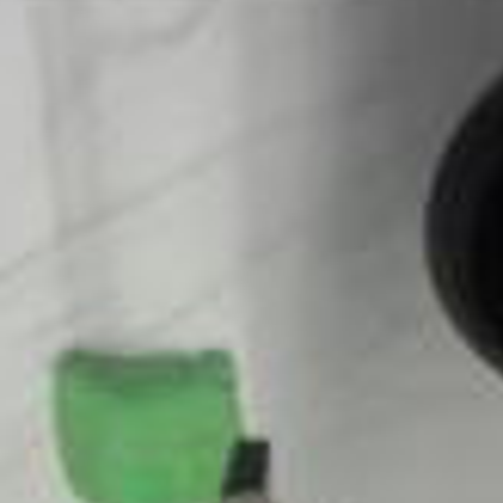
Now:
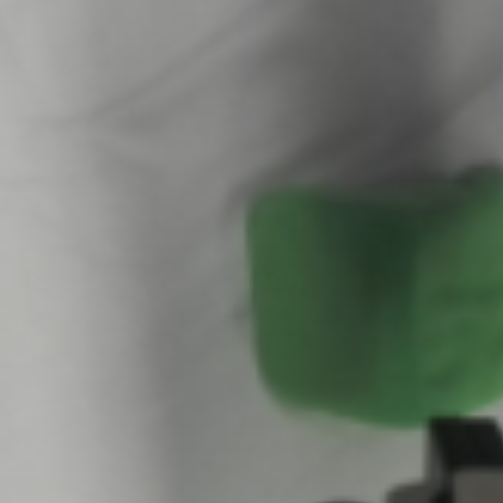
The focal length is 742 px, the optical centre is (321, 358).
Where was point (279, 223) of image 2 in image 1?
[66, 383]
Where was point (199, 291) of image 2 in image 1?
[25, 412]
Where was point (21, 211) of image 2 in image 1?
out of view
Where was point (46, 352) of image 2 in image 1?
out of view
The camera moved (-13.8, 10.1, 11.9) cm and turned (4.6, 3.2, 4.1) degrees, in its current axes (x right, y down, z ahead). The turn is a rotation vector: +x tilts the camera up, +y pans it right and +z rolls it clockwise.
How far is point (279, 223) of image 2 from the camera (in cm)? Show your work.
Same point in image 1: (66, 383)
Lens distortion: small
Corrected for the turn = (66, 383) rotated by (-4.6, -3.2, -4.1) degrees = (21, 464)
Parallax in x = 21 - 279 = -258 px
Pixels from centre = 21 - 321 = -300 px
Depth = (focal length * move right - pixels from centre * move ahead) / parallax = (742 * (-13.8) - (-300) * 11.9) / (-258) = (-10239.6 - (-3570)) / (-258) = -6669.6 / (-258) = 25.9 cm
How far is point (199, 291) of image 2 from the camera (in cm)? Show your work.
Same point in image 1: (25, 412)
Lens distortion: small
Corrected for the turn = (25, 412) rotated by (-4.6, -3.2, -4.1) degrees = (-21, 498)
Parallax in x = -21 - 199 = -220 px
Pixels from centre = -21 - 321 = -342 px
Depth = (focal length * move right - pixels from centre * move ahead) / parallax = (742 * (-13.8) - (-342) * 11.9) / (-220) = (-10239.6 - (-4069.8)) / (-220) = -6169.8 / (-220) = 28.0 cm
